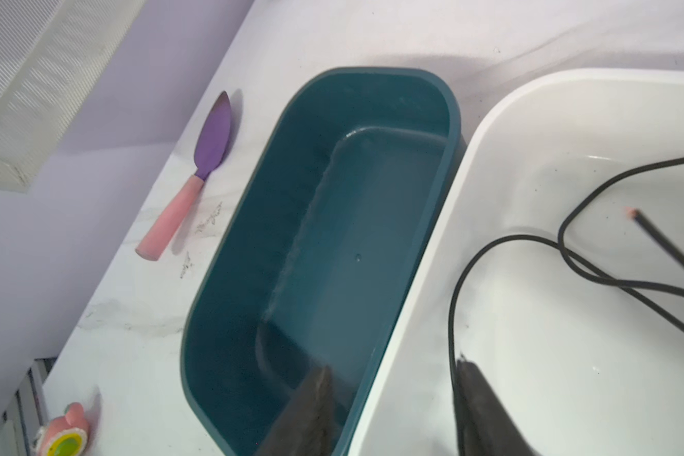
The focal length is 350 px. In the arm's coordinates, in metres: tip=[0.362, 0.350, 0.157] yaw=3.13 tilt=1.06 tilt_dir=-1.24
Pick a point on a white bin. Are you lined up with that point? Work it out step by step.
White bin: pixel (596, 393)
Where the gripper would land, going straight down: (505, 382)
Offset right in the image ≈ 0.045 m
Offset up in the image ≈ -0.004 m
Image right, in the arm's axes = (cos(yaw), sin(yaw)) = (cos(3.13), sin(3.13)) = (-1.000, 0.012)
Image up, in the arm's axes = (-sin(yaw), cos(yaw)) = (-0.012, -1.000)
Move = offset right × image right + offset up × image up = 0.045 × (-1.000, 0.012) + (-0.004) × (-0.012, -1.000) = (-0.045, 0.005) m
Goal = tip + move = (0.362, 0.350) + (-0.045, 0.005) = (0.317, 0.355) m
Length of the move = √((-0.045)² + 0.005²) = 0.045 m
Lined up (within 0.02 m)? 0.045 ≥ 0.02, so no
